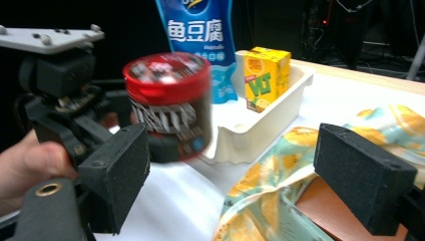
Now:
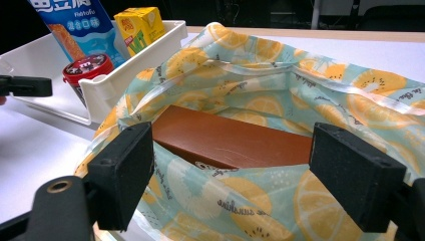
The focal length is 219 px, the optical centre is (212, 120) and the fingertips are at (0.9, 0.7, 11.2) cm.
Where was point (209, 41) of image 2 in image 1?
[391, 124]
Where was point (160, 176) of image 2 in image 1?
out of view
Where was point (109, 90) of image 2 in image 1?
[245, 139]
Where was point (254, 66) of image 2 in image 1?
out of view
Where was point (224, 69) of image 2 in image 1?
[393, 153]
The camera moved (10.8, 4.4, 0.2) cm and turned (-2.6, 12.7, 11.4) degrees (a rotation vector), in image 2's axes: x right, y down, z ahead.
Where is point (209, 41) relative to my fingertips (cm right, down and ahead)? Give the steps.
Match in image 1: (391, 124)
Lens distortion: small
With the camera's turn undone = (391, 124) rotated by (2.6, -12.7, -11.4) degrees = (319, 88)
Shift in x = 319 - 209 = 110 px
Pixels from centre = 319 - 212 = 107 px
Depth = (focal length × move right - pixels from centre × move ahead) / shift = (219 × 10.8 - 107 × 0.2) / 110 = (2365.2 - 21.4) / 110 = 2343.8 / 110 = 21.3 cm
Right of the camera = (x - centre x) × depth / focal length = (209 - 212) × 21.3 / 219 = -0.3 cm
Down from the camera = (y - centre y) × depth / focal length = (41 - 120) × 21.3 / 219 = -7.7 cm
Offset = (right, down, depth) - fingertips = (-0.3, -7.7, 21.3) - (0.9, 0.7, 11.2) = (-1.2, -8.4, 10.1) cm
Between the fingers? no
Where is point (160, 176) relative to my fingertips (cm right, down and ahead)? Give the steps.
Match in image 1: out of view, so can't triangulate
Depth by eye ≈ 14.9 cm
Right of the camera = (x - centre x) × depth / focal length = (160 - 212) × 14.9 / 219 = -3.5 cm
Down from the camera = (y - centre y) × depth / focal length = (176 - 120) × 14.9 / 219 = 3.8 cm
Offset = (right, down, depth) - fingertips = (-3.5, 3.8, 14.9) - (0.9, 0.7, 11.2) = (-4.4, 3.1, 3.7) cm
Between the fingers? no
